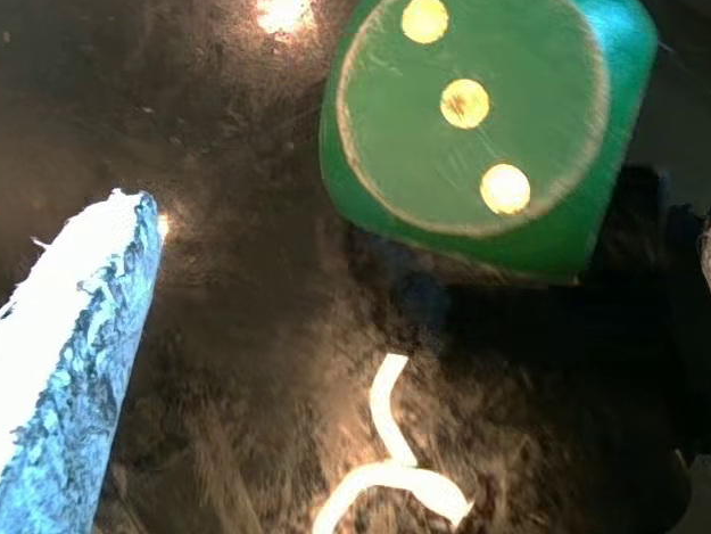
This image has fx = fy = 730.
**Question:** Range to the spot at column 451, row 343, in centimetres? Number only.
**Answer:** 17.6

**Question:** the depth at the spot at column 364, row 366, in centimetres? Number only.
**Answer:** 18.3

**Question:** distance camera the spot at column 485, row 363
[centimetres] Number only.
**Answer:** 17.4

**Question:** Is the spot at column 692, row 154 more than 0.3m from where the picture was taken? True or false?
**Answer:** false

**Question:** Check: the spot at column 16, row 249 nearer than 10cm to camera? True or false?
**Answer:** false

